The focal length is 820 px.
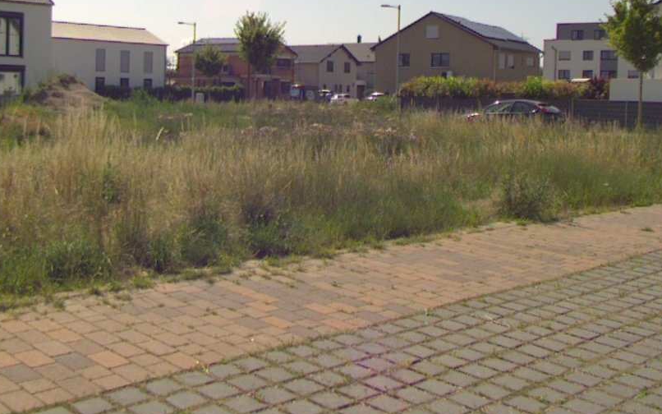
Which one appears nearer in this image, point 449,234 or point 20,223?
point 20,223

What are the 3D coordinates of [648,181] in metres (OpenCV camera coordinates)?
(4.85, -0.43, 13.25)

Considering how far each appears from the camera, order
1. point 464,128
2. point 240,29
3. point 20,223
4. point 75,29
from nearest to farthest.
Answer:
point 20,223
point 464,128
point 240,29
point 75,29

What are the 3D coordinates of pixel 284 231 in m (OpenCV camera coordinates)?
(-0.45, 0.21, 7.65)

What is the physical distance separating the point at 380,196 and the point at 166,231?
279 centimetres

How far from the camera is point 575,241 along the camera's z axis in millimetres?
8668

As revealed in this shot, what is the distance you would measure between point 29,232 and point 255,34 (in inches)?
1428

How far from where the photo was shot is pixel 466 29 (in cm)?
7863

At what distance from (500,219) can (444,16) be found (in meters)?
72.8

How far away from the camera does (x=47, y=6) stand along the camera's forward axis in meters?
43.4

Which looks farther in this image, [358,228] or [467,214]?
[467,214]

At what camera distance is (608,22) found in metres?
29.9

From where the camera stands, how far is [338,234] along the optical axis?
25.7 ft

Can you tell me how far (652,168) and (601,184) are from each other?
8.92 ft

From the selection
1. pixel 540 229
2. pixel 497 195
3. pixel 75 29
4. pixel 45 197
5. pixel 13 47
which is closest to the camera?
pixel 45 197

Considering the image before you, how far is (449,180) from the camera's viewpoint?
11974 mm

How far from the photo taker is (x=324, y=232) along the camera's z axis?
7.78m

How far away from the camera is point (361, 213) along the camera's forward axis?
8308 mm

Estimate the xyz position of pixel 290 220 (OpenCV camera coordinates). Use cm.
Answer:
(-40, 12, 790)

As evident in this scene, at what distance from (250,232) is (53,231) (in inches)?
69.9

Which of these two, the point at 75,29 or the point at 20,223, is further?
the point at 75,29

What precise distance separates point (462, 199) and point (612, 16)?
804 inches

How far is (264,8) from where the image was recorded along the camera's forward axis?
42.2 m
